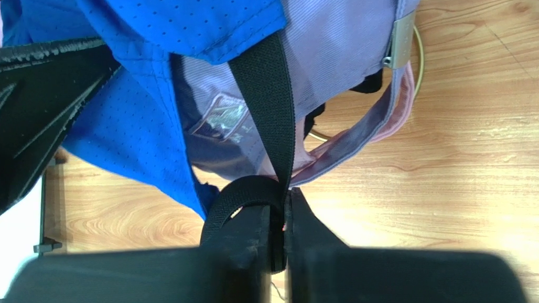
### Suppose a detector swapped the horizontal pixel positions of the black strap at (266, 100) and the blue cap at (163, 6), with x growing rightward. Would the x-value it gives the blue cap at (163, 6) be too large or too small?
too large

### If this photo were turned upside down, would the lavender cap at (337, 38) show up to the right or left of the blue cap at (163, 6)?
left

